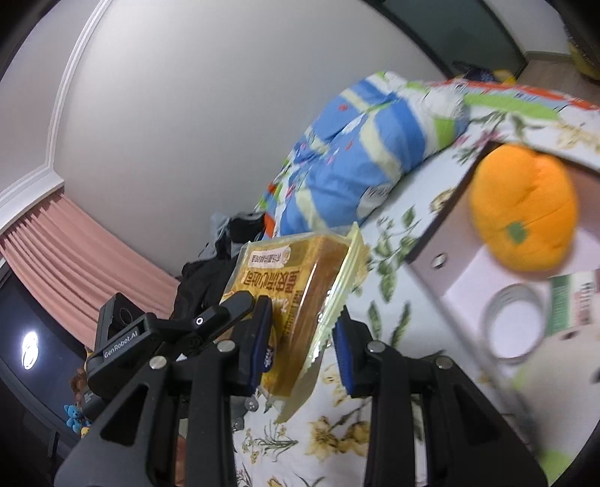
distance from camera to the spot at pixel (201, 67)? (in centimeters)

84.8 cm

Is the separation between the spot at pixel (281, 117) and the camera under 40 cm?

Nope

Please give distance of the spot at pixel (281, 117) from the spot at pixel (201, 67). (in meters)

0.534 m

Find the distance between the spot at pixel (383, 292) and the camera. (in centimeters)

40.3 cm

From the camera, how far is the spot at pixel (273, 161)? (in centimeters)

115.8 cm

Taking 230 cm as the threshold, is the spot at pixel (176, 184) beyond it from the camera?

Nope

